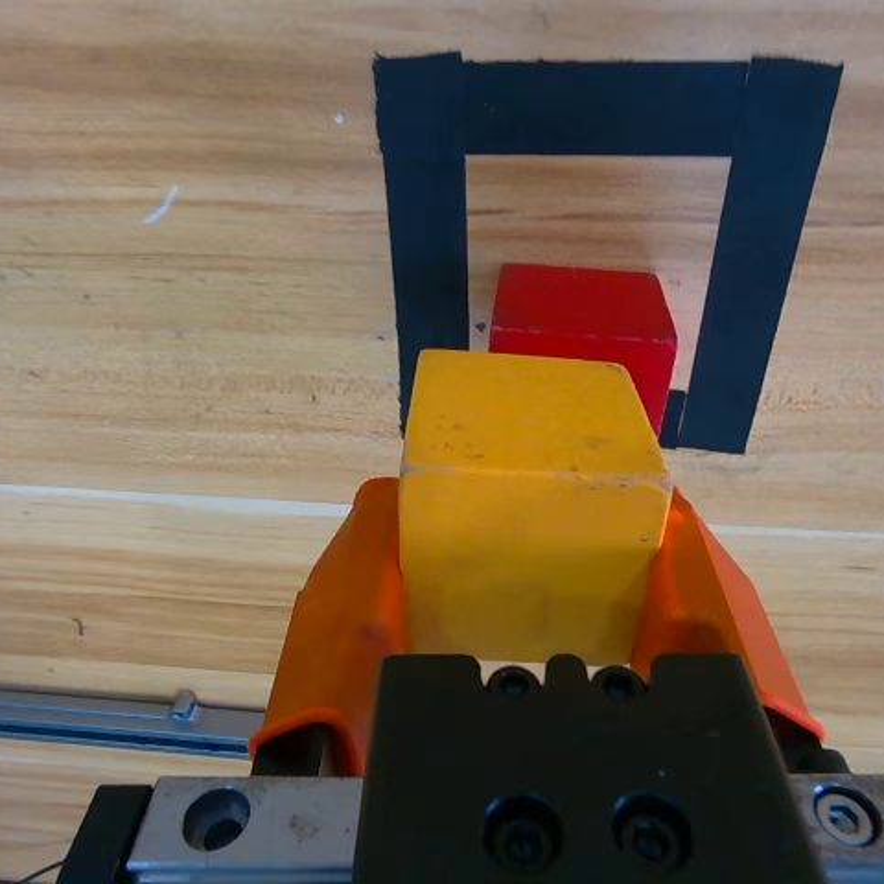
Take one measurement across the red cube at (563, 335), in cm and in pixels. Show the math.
Real size ≈ 4.0 cm
Edge pixels: (491, 321), (676, 358)
Size in the image = sqrt((676 - 491)^2 + (358 - 321)^2) = 189 px
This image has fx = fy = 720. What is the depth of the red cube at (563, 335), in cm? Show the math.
Distance from the camera = focal length * real size / size in the image = 720 * 4.0 / 189 = 15.2 cm
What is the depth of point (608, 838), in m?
0.064
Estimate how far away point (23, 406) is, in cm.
22.5
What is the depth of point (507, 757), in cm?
7.1
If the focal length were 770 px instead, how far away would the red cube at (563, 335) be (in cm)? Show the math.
Distance from the camera = focal length * real size / size in the image = 770 * 4.0 / 189 = 16.3 cm
